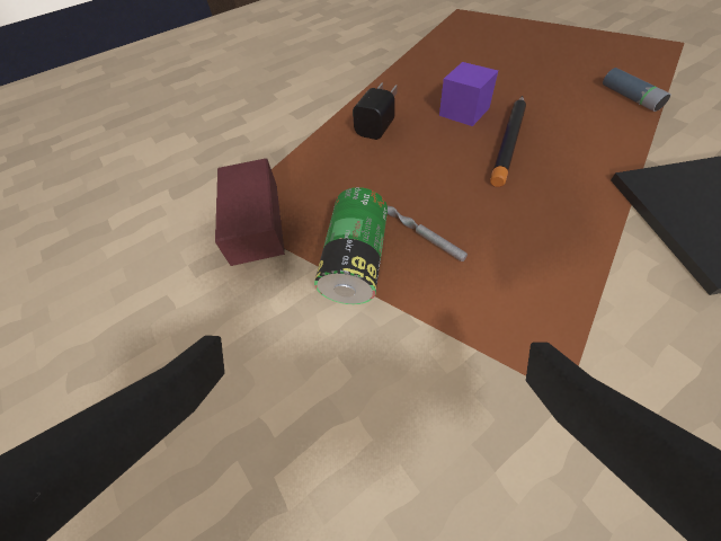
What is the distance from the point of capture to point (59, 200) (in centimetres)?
27.0

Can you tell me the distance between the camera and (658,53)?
1.075ft

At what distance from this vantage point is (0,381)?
0.19 meters

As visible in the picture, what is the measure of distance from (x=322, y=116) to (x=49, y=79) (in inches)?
13.55

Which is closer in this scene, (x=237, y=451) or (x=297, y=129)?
(x=237, y=451)

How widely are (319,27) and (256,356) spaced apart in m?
0.42

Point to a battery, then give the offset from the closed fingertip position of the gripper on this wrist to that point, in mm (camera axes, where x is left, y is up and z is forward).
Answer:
[353,247], offset (8, 44, 54)

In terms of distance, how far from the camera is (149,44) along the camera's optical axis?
0.43m

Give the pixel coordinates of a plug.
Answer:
[374,112]

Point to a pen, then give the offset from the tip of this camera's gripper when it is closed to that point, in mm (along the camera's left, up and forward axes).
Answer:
(508, 144), offset (-103, 123, 127)

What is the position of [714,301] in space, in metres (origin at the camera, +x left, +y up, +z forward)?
(-0.186, -0.016, 0.181)

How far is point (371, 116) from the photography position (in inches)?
10.52

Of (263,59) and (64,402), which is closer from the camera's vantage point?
(64,402)

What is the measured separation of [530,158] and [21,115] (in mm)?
486

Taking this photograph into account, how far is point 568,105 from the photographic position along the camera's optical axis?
0.29 m

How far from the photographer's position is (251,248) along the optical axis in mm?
209

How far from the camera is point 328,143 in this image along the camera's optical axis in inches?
11.22

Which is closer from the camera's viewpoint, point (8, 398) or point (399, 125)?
point (8, 398)

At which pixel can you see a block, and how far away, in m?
[248, 213], 0.208 m

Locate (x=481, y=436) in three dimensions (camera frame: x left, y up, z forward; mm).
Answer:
(-54, -74, 153)

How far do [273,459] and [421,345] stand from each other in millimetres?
88
